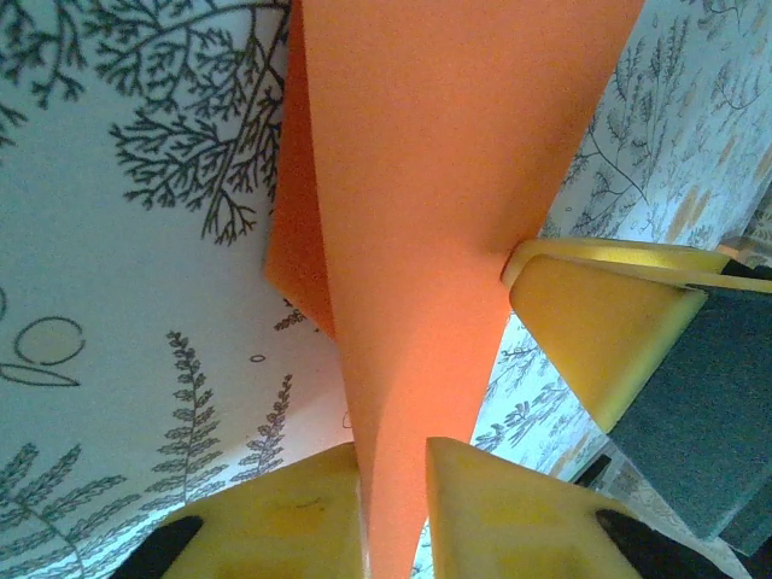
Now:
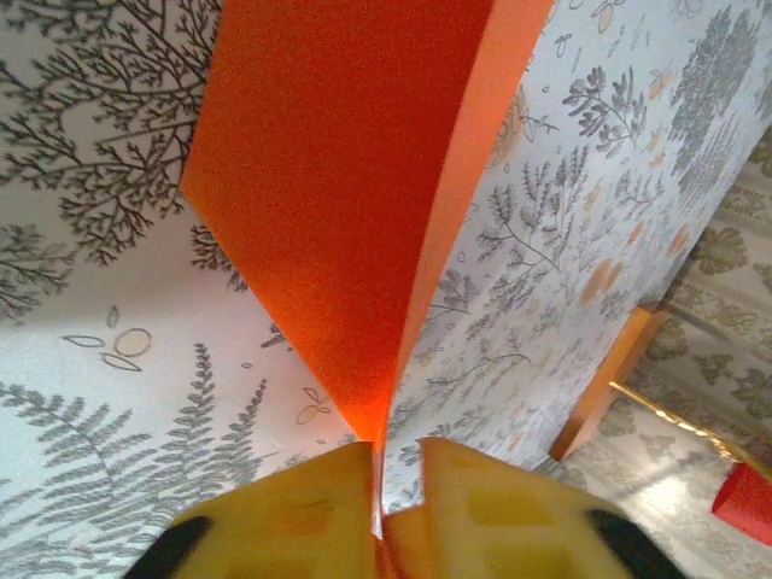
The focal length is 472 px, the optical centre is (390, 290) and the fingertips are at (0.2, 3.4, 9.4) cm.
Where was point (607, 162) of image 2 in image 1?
[707, 46]
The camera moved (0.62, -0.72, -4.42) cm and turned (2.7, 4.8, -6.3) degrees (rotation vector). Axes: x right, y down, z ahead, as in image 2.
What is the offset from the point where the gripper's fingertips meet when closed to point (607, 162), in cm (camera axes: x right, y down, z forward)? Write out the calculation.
Same point in image 1: (707, 46)
Lens distortion: small
With the camera's turn undone = (707, 46) rotated by (-2.7, -4.8, 6.3) degrees = (668, 116)
Shift in x = 668 − 607 = 61 px
Pixels from centre = 668 − 390 = 278 px
Depth = (focal length × move right − pixels from centre × move ahead) ÷ shift = (472 × 0.62 − 278 × (-4.42)) ÷ 61 = (292.64 − (-1228.76)) ÷ 61 = 1521.4 ÷ 61 = 24.9 cm
Right of the camera ≈ 11.6 cm
Down from the camera ≈ -6.8 cm
From the fingertips = (right, down, depth) − fingertips = (11.6, -6.8, 24.9) − (0.2, 3.4, 9.4) = (11.4, -10.2, 15.5) cm
Between the fingers? no
